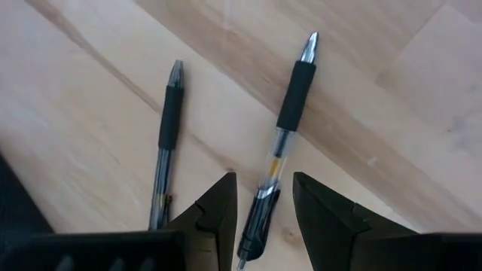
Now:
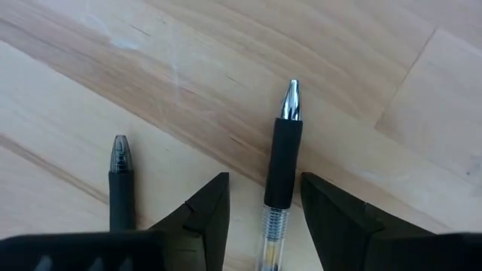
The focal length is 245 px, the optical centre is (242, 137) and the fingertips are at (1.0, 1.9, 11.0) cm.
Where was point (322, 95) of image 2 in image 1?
[335, 49]
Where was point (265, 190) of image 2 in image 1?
[278, 118]
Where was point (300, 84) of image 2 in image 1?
[319, 36]
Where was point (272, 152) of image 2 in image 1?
[288, 89]
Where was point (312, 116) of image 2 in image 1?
[325, 65]
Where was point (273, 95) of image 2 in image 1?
[297, 45]
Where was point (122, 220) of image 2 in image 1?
[169, 129]
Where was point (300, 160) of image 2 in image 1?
[309, 98]
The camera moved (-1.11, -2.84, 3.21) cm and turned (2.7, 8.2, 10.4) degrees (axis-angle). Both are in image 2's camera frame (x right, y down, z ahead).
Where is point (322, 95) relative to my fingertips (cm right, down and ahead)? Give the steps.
In image 1: (335, 49)
Lens distortion: small
With the camera's turn undone = (335, 49) rotated by (-2.7, -8.2, -10.4) degrees = (281, 53)
Parallax in y = 53 − 95 = -42 px
Pixels from centre = 53 − 137 = -84 px
Depth = (focal length × move down − pixels from centre × move ahead) / parallax = (245 × (-2.84) − (-84) × 3.21) / (-42) = (-695.8 − (-269.64)) / (-42) = -426.16 / (-42) = 10.1 cm
Right of the camera = (x − centre x) × depth / focal length = (322 − 242) × 10.1 / 245 = 3.3 cm
Down from the camera = (y − centre y) × depth / focal length = (95 − 137) × 10.1 / 245 = -1.7 cm
From the fingertips = (right, down, depth) − fingertips = (3.3, -1.7, 10.1) − (1.0, 1.9, 11.0) = (2.3, -3.6, -0.9) cm
Between the fingers? no
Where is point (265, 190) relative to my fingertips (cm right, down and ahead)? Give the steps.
In image 1: (278, 118)
Lens distortion: small
With the camera's turn undone = (278, 118) rotated by (-2.7, -8.2, -10.4) degrees = (240, 127)
Parallax in y = 127 − 190 = -63 px
Pixels from centre = 127 − 137 = -10 px
Depth = (focal length × move down − pixels from centre × move ahead) / parallax = (245 × (-2.84) − (-10) × 3.21) / (-63) = (-695.8 − (-32.1)) / (-63) = -663.7 / (-63) = 10.5 cm
Right of the camera = (x − centre x) × depth / focal length = (265 − 242) × 10.5 / 245 = 1.0 cm
Down from the camera = (y − centre y) × depth / focal length = (190 − 137) × 10.5 / 245 = 2.3 cm
From the fingertips = (right, down, depth) − fingertips = (1.0, 2.3, 10.5) − (1.0, 1.9, 11.0) = (0.0, 0.4, -0.5) cm
Between the fingers? yes
